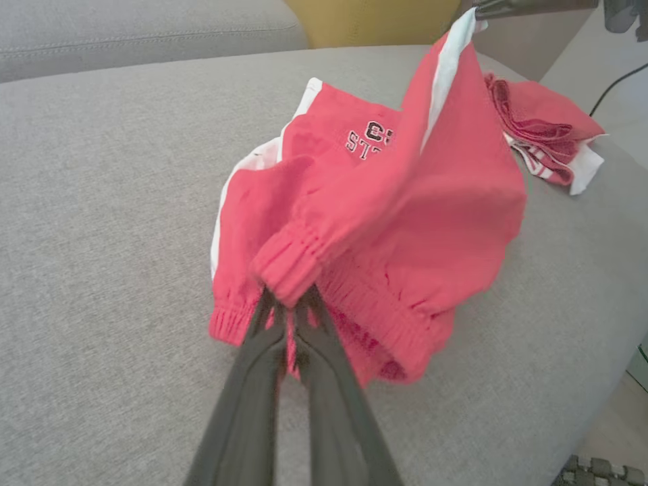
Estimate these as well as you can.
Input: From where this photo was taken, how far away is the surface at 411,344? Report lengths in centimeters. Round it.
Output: about 13 centimeters
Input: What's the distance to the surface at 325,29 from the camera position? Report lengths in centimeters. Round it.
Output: about 63 centimeters
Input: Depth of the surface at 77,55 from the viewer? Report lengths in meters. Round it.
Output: about 0.38 meters
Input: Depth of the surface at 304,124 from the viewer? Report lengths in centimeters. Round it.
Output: about 27 centimeters
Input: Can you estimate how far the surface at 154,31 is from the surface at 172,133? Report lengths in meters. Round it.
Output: about 0.29 meters
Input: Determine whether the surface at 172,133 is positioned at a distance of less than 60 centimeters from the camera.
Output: yes
